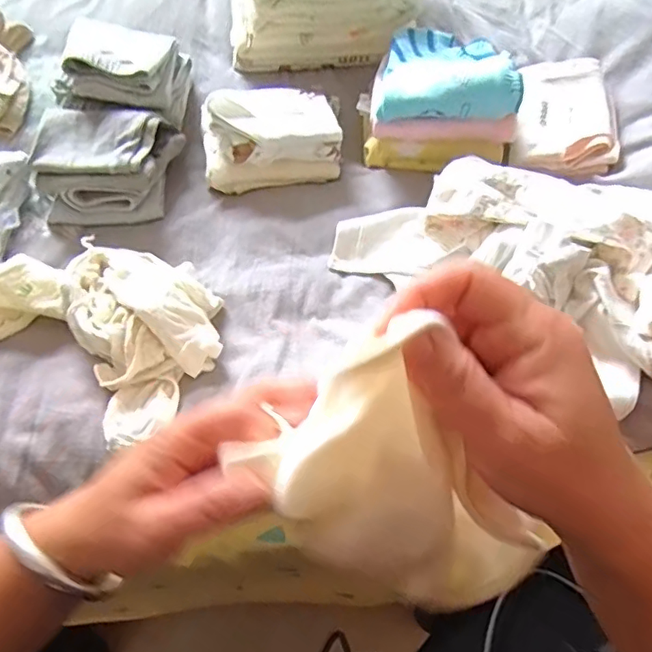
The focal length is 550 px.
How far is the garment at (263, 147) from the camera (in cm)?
62.8
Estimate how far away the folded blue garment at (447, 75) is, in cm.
60.9
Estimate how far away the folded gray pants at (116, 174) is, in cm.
58.9
